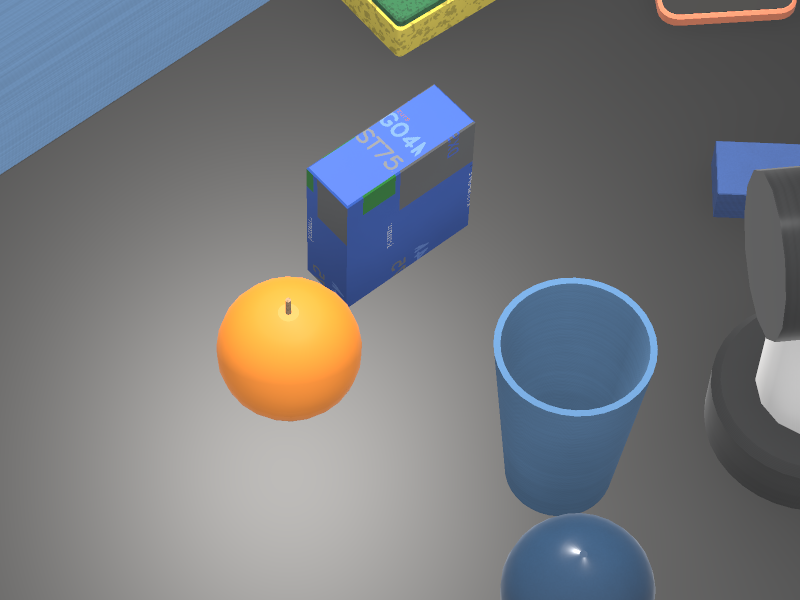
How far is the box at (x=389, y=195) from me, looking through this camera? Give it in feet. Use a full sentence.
Looking through the camera, the box at (x=389, y=195) is about 4.1 feet away.

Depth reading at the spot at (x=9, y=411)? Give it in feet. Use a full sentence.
From where the picture was taken, the spot at (x=9, y=411) is about 4.1 feet away.

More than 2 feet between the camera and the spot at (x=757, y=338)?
yes

